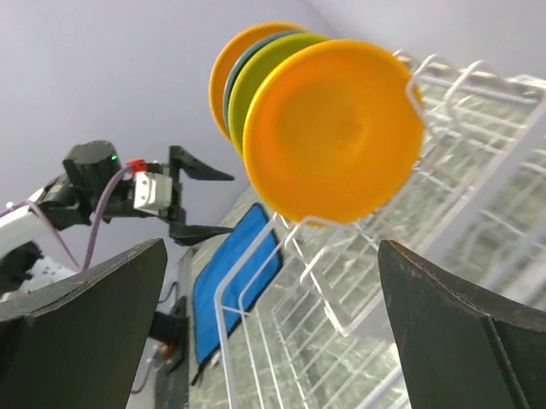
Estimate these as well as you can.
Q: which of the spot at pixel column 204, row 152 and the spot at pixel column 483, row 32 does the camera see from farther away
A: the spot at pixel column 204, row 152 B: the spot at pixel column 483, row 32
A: A
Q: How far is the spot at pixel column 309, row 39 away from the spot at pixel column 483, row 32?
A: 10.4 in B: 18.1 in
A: A
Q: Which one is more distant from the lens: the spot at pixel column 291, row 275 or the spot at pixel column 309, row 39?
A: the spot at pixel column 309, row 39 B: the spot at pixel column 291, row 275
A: B
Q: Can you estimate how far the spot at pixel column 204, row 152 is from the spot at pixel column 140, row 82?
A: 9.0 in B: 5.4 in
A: A
